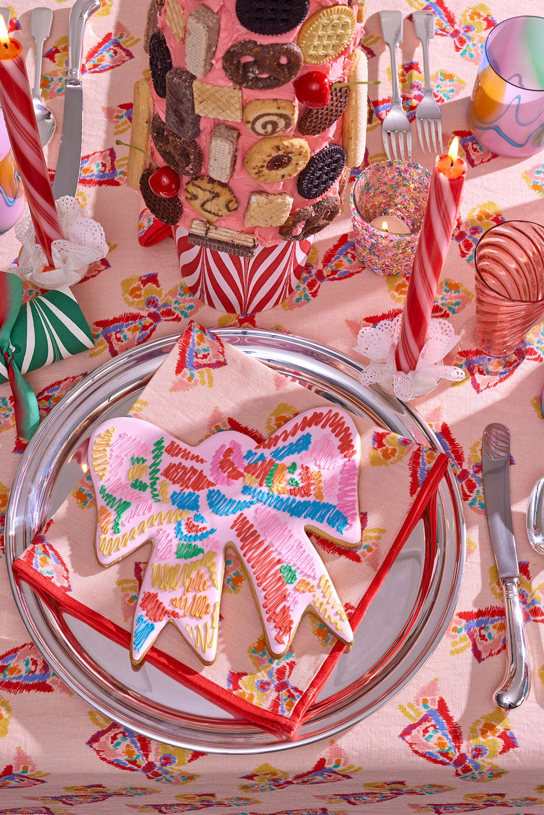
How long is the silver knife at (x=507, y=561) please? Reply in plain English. Roughly 21.7 cm.
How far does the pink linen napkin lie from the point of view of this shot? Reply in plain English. Close to 75.8 cm.
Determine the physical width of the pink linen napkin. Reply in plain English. 23.8 cm or so.
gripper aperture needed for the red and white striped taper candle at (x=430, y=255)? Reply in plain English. Looks like 2.0 cm.
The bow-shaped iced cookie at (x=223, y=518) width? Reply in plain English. Roughly 18.9 cm.
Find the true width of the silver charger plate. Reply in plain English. Something like 33.9 cm.
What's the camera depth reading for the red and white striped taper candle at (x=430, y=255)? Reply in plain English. Roughly 74.9 cm.
